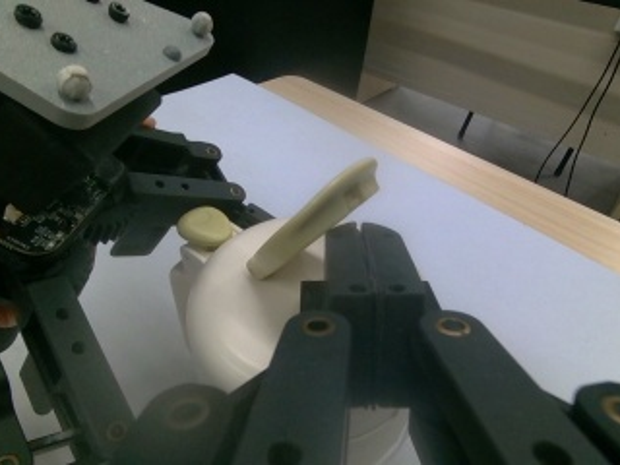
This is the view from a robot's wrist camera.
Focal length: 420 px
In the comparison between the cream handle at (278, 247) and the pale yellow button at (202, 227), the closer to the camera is the cream handle.
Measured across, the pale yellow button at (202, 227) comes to 2.0cm.
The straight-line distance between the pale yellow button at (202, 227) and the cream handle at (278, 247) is 4.5cm.
